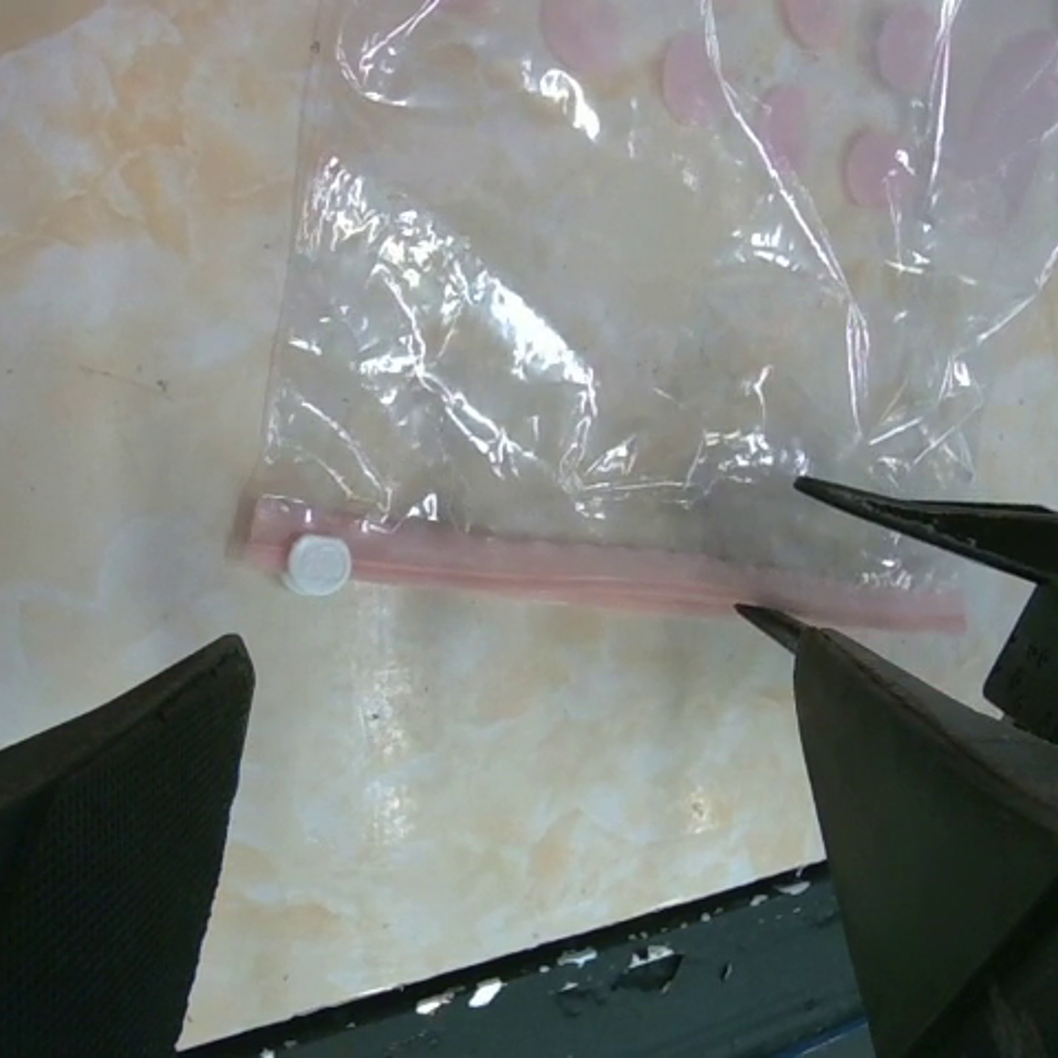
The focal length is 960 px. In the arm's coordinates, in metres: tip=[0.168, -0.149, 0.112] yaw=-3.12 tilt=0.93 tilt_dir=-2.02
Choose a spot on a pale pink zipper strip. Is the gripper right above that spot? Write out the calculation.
Pale pink zipper strip: at (426, 556)
Going straight down, the gripper lands at: (314, 579)
Error right in the picture ≈ 0.030 m
Error up in the picture ≈ 0.003 m
Picture right, in the arm's axes = (cos(yaw), sin(yaw)) = (cos(-3.12), sin(-3.12)) = (-1.000, -0.022)
Picture up, in the arm's axes = (-sin(yaw), cos(yaw)) = (0.022, -1.000)
Move = error right × picture right + error up × picture up = 0.030 × (-1.000, -0.022) + 0.003 × (0.022, -1.000) = (-0.030, -0.004) m
New position = tip + move = (0.168, -0.149) + (-0.030, -0.004) = (0.138, -0.153) m
Length of the move = √((-0.030)² + (-0.004)²) = 0.030 m
Lined up (within 0.02 m)? 0.030 ≥ 0.02, so no
